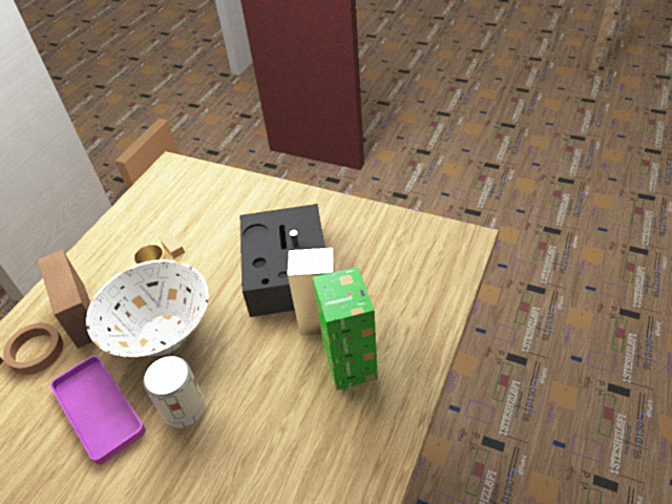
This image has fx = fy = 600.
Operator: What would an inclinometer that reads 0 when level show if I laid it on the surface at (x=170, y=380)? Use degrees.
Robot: 0 deg
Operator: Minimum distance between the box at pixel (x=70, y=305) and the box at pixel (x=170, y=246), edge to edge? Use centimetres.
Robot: 17.6 cm
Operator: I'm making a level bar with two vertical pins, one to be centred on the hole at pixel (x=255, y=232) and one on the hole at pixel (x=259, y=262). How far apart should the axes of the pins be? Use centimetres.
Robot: 8.2 cm
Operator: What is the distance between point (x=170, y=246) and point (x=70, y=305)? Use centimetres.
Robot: 25.9 cm
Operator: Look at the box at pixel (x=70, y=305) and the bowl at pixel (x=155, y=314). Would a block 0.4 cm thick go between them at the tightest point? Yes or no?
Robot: Yes
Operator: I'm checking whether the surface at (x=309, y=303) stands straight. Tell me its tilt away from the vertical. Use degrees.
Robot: 0 deg
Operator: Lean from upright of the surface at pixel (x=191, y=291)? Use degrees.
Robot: 34 deg
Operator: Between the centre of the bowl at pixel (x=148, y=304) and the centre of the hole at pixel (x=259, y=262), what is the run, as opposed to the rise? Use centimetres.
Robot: 21.4 cm
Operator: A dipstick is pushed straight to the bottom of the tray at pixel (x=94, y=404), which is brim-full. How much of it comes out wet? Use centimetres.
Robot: 1.6 cm
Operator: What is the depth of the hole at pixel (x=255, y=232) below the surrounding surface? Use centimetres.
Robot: 0.7 cm
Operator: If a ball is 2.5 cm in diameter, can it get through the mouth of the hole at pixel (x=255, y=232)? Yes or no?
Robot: Yes
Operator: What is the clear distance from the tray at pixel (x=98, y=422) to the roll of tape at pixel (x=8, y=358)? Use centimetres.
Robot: 4.9 cm
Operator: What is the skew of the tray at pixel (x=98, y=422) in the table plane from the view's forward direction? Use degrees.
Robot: 35 deg
